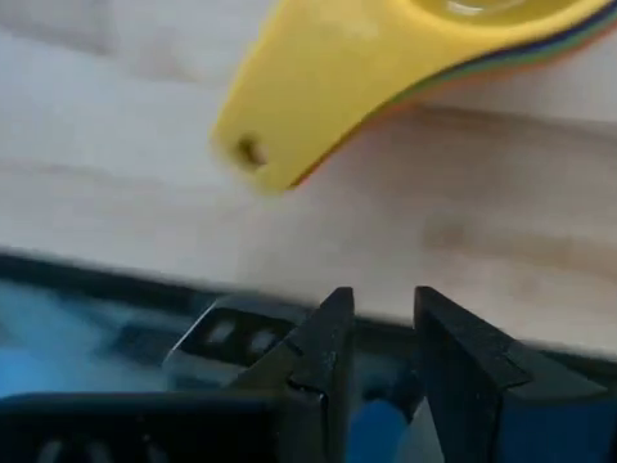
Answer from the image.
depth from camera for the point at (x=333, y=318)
0.083m
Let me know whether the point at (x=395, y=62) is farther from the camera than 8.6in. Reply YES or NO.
NO
